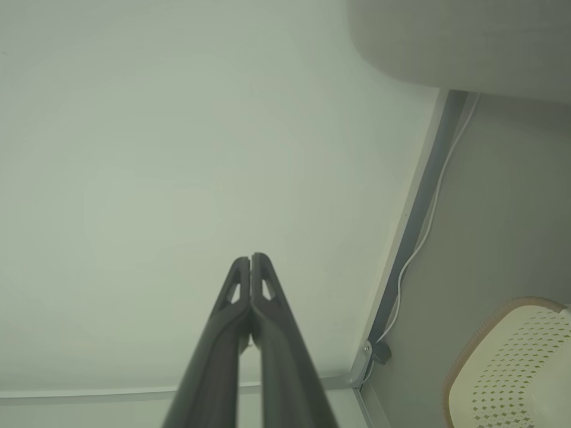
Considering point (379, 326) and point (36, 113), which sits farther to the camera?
point (379, 326)

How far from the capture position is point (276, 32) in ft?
1.830

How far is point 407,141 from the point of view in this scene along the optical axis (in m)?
0.715

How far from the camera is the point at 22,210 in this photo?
57.2 cm

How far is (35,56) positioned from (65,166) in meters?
0.199

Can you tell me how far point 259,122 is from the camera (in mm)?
618

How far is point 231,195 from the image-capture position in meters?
0.673

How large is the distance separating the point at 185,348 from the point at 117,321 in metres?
0.220

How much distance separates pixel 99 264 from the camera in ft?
2.200

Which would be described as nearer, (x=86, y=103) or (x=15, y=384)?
(x=86, y=103)

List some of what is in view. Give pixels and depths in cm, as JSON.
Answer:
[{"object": "basket", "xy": [535, 362], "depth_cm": 47.3}]

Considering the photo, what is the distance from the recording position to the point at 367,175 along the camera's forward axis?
2.392 feet

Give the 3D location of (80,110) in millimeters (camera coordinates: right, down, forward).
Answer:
(-386, -197, 522)

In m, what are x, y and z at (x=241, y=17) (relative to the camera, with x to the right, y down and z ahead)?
(-0.078, -0.345, 0.532)

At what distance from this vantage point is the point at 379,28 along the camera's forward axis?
0.351 m

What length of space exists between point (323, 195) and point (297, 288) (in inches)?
11.23

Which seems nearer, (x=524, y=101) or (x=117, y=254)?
(x=524, y=101)

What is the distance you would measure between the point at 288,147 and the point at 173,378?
2.695 feet
